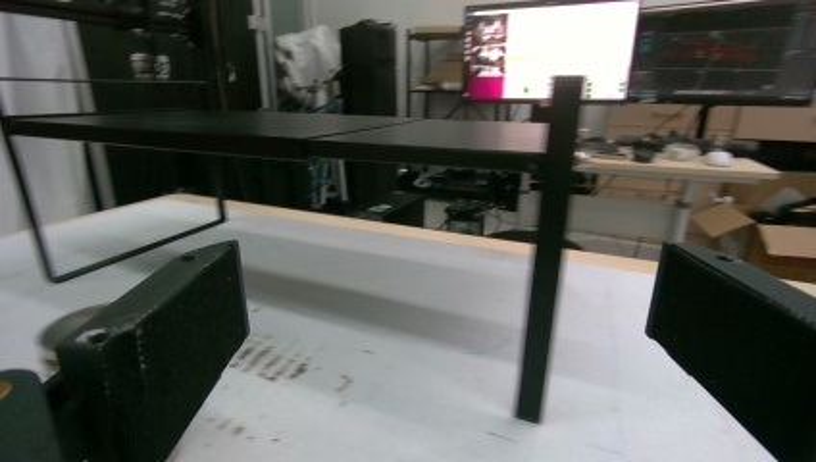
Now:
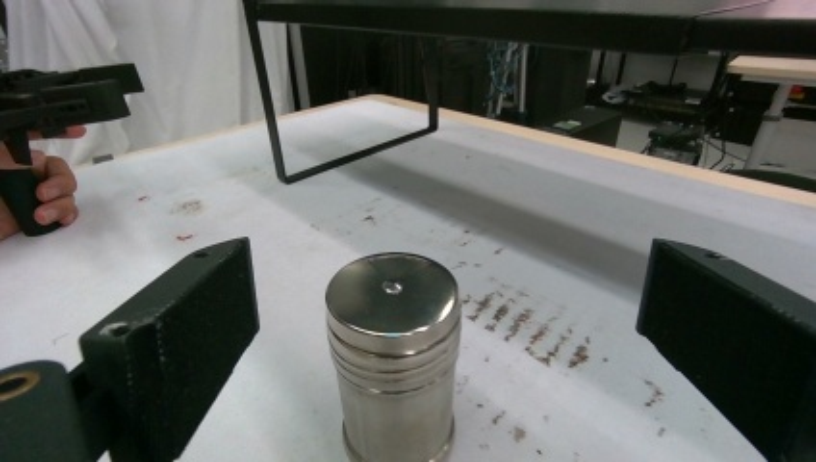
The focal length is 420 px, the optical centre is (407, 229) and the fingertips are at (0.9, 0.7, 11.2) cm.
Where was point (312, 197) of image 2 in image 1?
[82, 292]
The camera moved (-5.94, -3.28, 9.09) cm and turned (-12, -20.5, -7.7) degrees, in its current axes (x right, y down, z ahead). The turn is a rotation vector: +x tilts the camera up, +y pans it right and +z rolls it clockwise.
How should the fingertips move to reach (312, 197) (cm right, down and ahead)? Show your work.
Same point in image 1: (82, 292)
Lens distortion: small, but the shift is too small to rely on once the turn is undone
Depth by eye ≈ 36.1 cm
Right of the camera = (x − centre x) × depth / focal length = (312 − 407) × 36.1 / 420 = -8.2 cm
Down from the camera = (y − centre y) × depth / focal length = (197 − 229) × 36.1 / 420 = -2.8 cm
From the fingertips = (right, down, depth) − fingertips = (-8.2, -2.8, 36.1) − (0.9, 0.7, 11.2) = (-9.1, -3.5, 24.9) cm
If I closed now, would that point be between the fingertips? no
